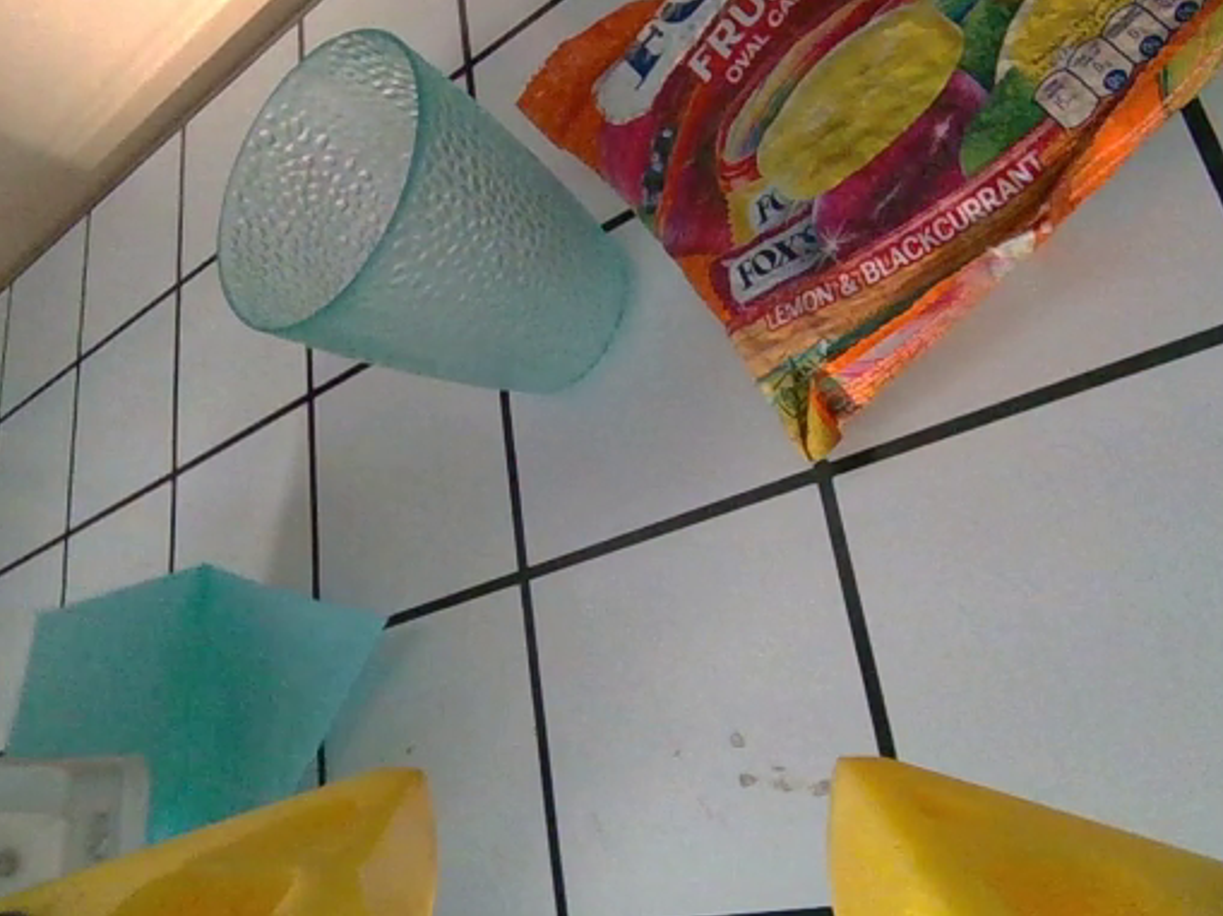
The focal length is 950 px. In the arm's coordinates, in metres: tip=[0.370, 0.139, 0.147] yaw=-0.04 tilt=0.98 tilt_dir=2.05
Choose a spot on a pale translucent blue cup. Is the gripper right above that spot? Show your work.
Pale translucent blue cup: pixel (416, 215)
Spot straight below the gripper: (1017, 799)
Offset right in the image ≈ -0.078 m
Offset up in the image ≈ 0.122 m
Image right, in the arm's axes = (cos(yaw), sin(yaw)) = (cos(-0.04), sin(-0.04)) = (0.999, -0.040)
Image up, in the arm's axes = (-sin(yaw), cos(yaw)) = (0.040, 0.999)
Move = offset right × image right + offset up × image up = -0.078 × (0.999, -0.040) + 0.122 × (0.040, 0.999) = (-0.073, 0.125) m
New position = tip + move = (0.370, 0.139) + (-0.073, 0.125) = (0.297, 0.264) m
Distance to move = √((-0.073)² + 0.125²) = 0.145 m
Lined up (within 0.02 m)? 0.145 ≥ 0.02, so no
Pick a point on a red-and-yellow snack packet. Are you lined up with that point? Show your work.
Red-and-yellow snack packet: pixel (919, 119)
Spot straight below the gripper: (1017, 799)
Offset right in the image ≈ 0.011 m (as if seen from straight overhead; perspective puts the point's pixel left of the landing spot)
Offset up in the image ≈ 0.142 m
Image right, in the arm's axes = (cos(yaw), sin(yaw)) = (cos(-0.04), sin(-0.04)) = (0.999, -0.040)
Image up, in the arm's axes = (-sin(yaw), cos(yaw)) = (0.040, 0.999)
Move = offset right × image right + offset up × image up = 0.011 × (0.999, -0.040) + 0.142 × (0.040, 0.999) = (0.017, 0.141) m
New position = tip + move = (0.370, 0.139) + (0.017, 0.141) = (0.387, 0.280) m
Distance to move = √(0.017² + 0.141²) = 0.142 m
Lined up (within 0.02 m)? 0.142 ≥ 0.02, so no
